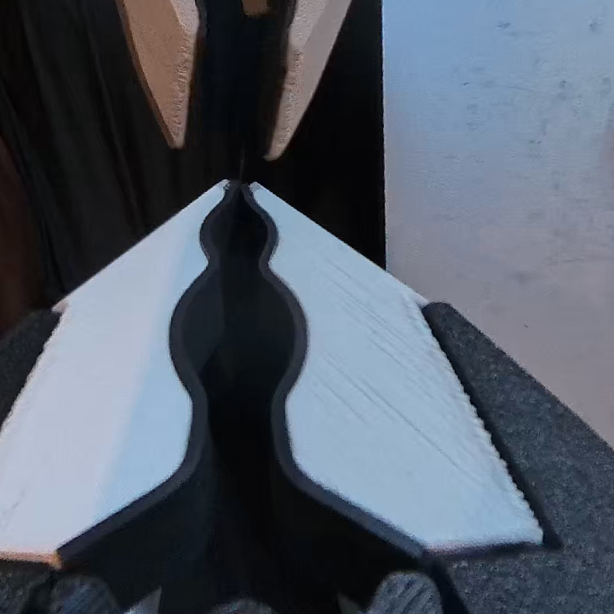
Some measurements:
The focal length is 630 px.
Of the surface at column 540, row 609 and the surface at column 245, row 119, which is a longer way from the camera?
the surface at column 245, row 119

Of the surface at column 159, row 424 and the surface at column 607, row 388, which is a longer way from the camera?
the surface at column 607, row 388

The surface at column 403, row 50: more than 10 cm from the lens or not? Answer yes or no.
yes

